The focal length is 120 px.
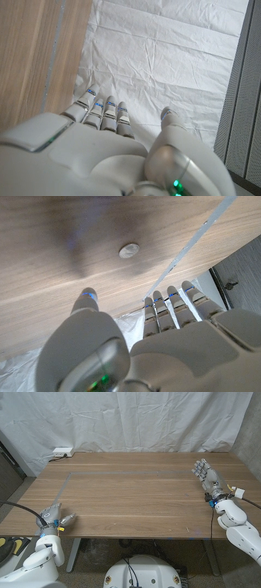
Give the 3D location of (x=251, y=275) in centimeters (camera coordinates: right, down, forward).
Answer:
(136.5, -18.7, 128.7)

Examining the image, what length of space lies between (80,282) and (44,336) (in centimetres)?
38.6

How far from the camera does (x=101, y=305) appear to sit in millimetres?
327

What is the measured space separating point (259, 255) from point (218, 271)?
0.49 meters

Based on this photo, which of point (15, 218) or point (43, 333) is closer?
point (15, 218)

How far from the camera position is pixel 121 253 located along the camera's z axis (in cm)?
13.5

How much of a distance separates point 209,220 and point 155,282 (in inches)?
7.17

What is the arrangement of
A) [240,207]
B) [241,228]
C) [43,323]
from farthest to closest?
[43,323] → [241,228] → [240,207]

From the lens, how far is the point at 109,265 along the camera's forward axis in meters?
0.15

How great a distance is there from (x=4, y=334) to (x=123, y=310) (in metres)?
0.38

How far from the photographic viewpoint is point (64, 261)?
117mm

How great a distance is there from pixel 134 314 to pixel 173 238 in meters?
0.66

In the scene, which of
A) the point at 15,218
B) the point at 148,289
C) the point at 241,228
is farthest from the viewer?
the point at 148,289

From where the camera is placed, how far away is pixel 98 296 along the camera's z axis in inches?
9.97

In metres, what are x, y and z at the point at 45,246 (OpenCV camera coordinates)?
(-0.063, -0.032, 0.095)

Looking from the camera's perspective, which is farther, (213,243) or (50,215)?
(213,243)

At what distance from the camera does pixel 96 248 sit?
0.381 feet

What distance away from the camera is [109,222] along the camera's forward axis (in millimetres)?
95

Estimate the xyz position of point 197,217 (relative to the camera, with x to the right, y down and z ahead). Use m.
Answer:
(0.071, -0.073, 0.126)

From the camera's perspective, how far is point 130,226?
105mm

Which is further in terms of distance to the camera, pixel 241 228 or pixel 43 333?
pixel 43 333

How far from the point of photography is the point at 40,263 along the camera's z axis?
110mm

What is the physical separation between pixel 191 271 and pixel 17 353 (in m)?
0.81
